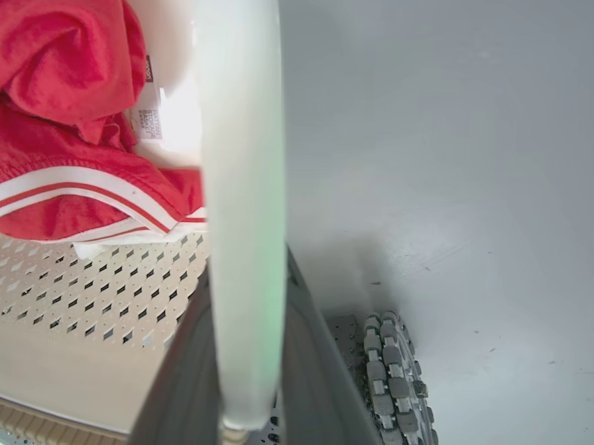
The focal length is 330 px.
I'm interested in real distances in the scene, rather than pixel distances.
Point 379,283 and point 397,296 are 1.3 inches apart.
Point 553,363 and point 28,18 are 26.8 inches apart.
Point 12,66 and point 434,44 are 12.5 inches apart.
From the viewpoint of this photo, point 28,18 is 6.4 inches away.
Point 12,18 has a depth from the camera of 6.2 inches.
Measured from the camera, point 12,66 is 6.4 inches away.
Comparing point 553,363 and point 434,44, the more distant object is point 553,363.
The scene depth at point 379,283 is 19.1 inches.
